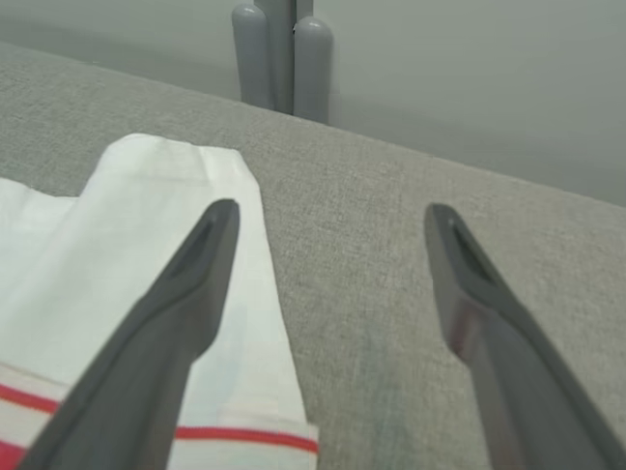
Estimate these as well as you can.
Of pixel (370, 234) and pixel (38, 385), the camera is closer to pixel (38, 385).
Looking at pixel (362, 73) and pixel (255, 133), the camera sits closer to pixel (255, 133).
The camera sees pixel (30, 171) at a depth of 207 millimeters.
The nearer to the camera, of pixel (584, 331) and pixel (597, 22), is pixel (584, 331).
